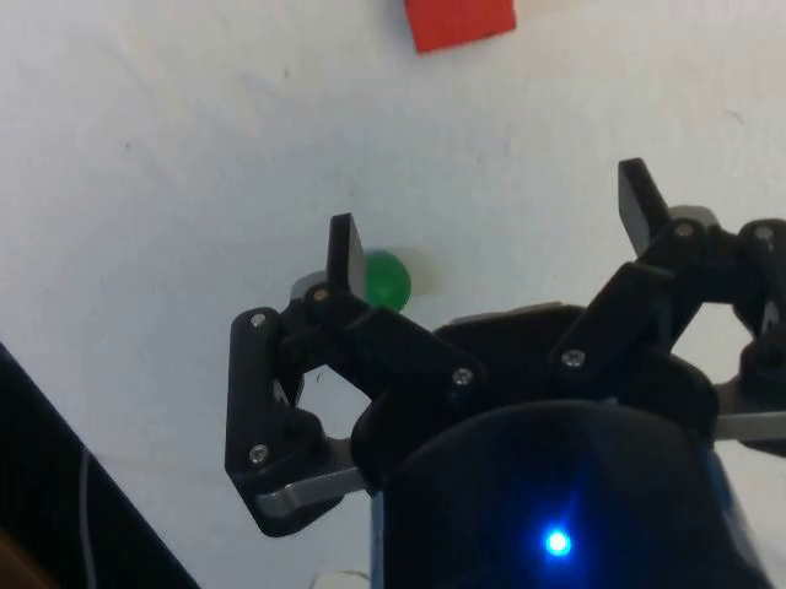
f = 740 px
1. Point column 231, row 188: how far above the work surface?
0.0 centimetres
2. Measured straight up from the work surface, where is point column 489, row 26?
4.9 centimetres
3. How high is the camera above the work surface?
40.7 centimetres
